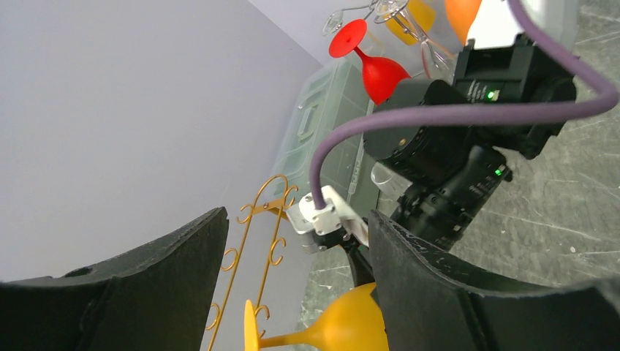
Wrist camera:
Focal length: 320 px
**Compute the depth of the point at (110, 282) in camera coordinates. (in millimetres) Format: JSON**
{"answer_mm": 64}

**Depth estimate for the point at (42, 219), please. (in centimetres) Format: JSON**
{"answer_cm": 55.4}

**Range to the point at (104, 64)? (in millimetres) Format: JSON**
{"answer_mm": 653}

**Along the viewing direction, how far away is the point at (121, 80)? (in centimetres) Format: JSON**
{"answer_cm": 66.7}

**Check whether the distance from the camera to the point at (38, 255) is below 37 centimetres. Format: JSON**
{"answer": false}

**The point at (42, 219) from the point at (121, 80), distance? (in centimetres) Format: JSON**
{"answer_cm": 31.2}

